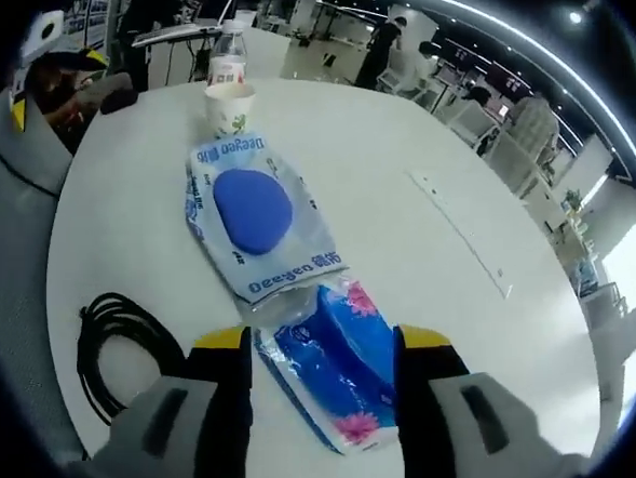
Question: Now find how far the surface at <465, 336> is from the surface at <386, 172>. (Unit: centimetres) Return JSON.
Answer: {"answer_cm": 28.6}

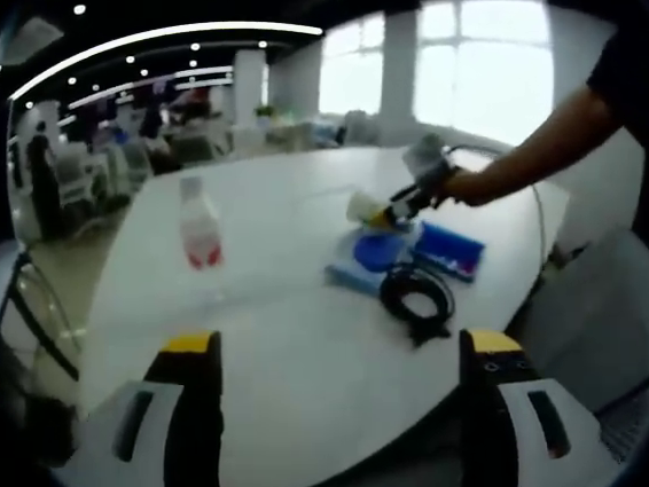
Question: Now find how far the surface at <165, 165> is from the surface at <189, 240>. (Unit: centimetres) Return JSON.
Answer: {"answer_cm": 224.5}

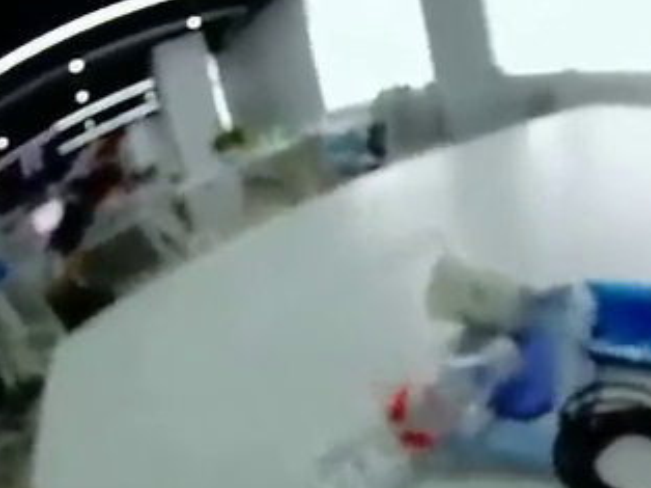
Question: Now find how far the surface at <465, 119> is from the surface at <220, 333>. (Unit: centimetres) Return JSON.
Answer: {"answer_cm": 145.8}

